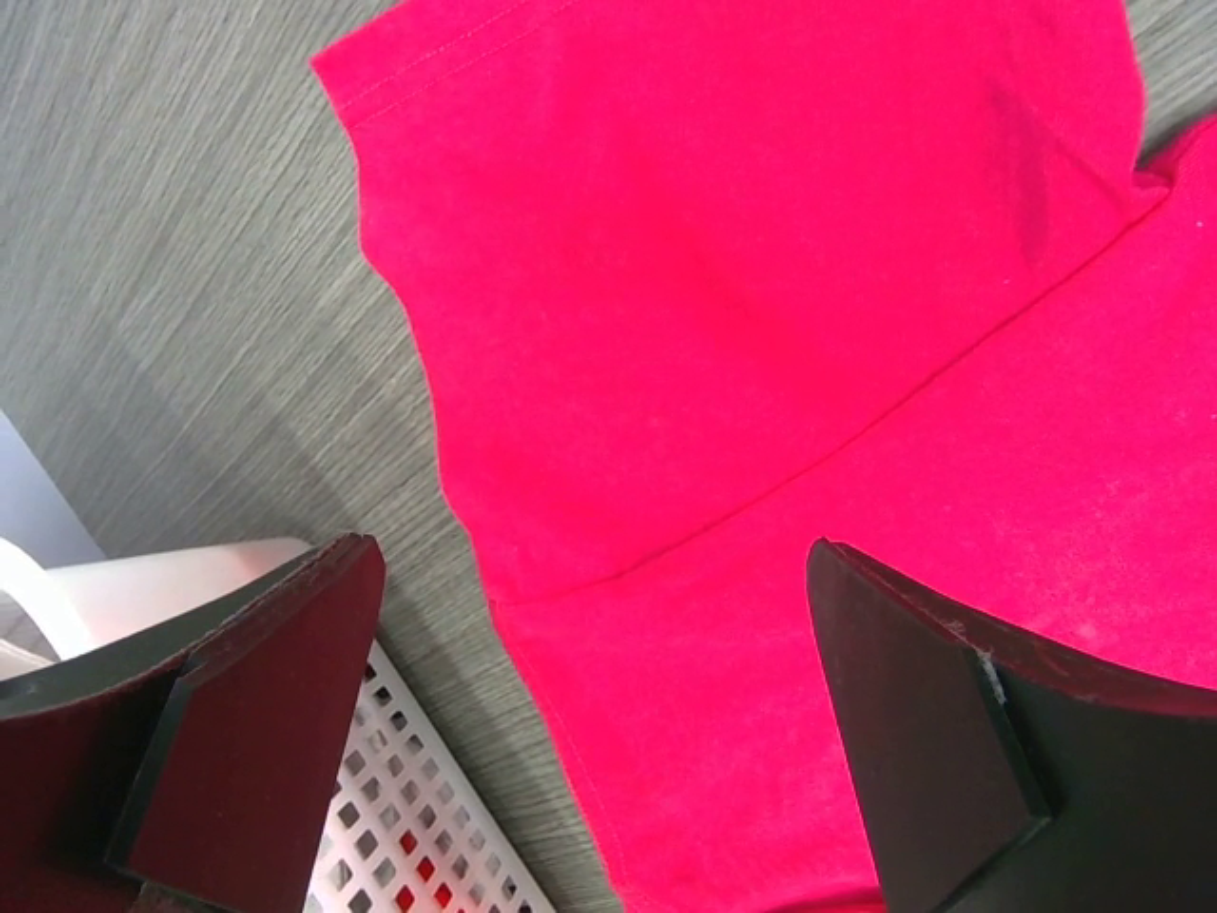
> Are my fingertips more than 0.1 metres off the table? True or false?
False.
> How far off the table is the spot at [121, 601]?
Approx. 0.084 metres.
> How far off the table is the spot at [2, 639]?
Approx. 0.100 metres.
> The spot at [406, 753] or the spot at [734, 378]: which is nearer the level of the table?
The spot at [734, 378].
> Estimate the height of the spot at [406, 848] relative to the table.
Approx. 0.055 metres.
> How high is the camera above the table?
Approx. 0.188 metres.
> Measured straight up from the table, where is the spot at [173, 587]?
Approx. 0.066 metres.
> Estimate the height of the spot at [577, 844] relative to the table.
Approx. 0.000 metres.
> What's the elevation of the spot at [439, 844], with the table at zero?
Approx. 0.042 metres.
